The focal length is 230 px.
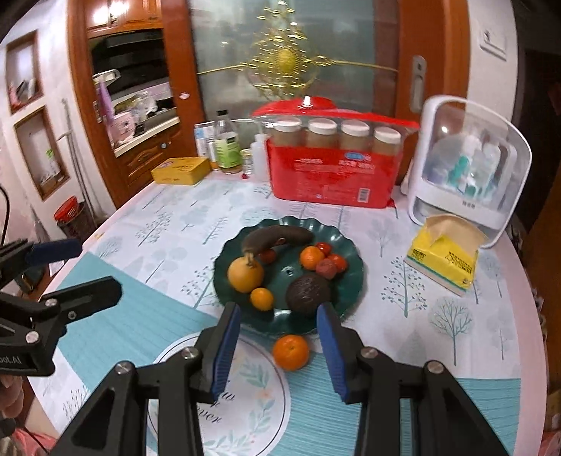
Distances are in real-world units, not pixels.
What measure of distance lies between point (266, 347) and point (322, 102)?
440 millimetres

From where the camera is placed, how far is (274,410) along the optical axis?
0.21 m

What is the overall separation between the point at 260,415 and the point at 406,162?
2.145 ft

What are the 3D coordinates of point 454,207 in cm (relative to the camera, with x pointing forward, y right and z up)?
(36.4, 34.7, 4.9)

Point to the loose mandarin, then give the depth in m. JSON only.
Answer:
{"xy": [291, 352], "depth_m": 0.243}

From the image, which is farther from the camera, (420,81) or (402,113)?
(402,113)

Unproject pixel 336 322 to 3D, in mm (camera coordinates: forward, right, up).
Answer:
(97, 26, -42)

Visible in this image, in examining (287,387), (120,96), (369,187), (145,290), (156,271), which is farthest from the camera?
(120,96)

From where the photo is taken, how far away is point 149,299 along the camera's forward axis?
343 mm

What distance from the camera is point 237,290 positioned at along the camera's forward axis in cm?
33.5

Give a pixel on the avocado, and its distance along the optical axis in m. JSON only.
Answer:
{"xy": [308, 293], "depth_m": 0.282}

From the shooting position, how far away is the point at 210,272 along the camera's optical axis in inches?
15.28

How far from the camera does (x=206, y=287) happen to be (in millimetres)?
364

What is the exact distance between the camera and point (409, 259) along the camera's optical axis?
36.8 centimetres

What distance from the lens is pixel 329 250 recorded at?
386 millimetres

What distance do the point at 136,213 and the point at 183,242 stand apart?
243 mm

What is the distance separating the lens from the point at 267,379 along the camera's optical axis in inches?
9.67

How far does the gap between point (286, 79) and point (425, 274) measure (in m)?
0.59

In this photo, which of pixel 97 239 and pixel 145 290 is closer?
pixel 145 290
